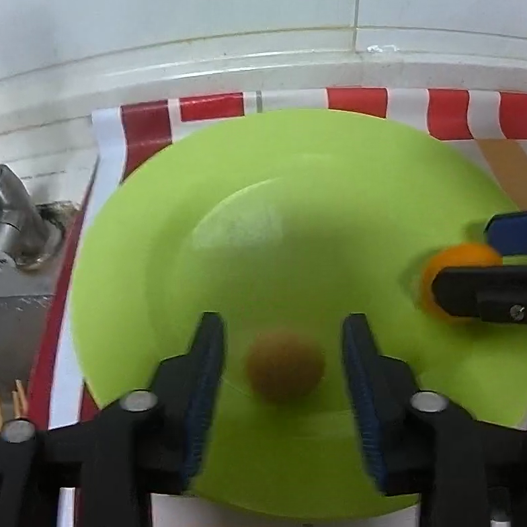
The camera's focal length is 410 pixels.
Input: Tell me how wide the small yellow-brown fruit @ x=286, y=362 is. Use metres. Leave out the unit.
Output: 0.027
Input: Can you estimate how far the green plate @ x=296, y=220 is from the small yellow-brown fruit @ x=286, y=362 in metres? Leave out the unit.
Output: 0.086
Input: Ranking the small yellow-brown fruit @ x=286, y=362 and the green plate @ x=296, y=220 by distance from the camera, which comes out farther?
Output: green plate
